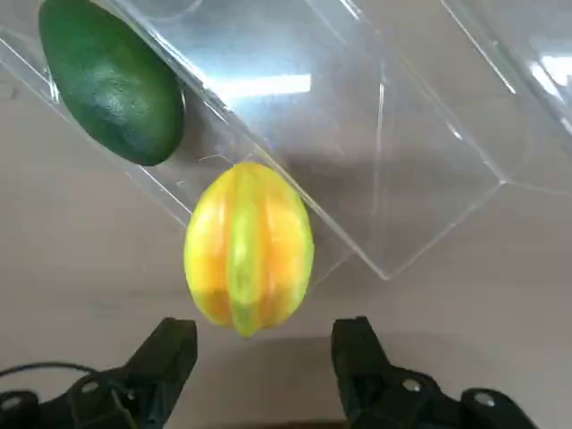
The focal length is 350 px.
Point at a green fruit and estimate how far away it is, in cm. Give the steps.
Location: (111, 80)
Edges: (70, 113), (144, 42)
Size in pixels = √((144 − 70)² + (113 − 42)²) = 103 px
Real size ≈ 5.3 cm
Distance = focal length × real size / size in pixels = 350 × 5.3 / 103 = 18.0 cm
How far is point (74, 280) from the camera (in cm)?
28.8
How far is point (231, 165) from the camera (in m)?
0.262
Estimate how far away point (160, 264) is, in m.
0.284
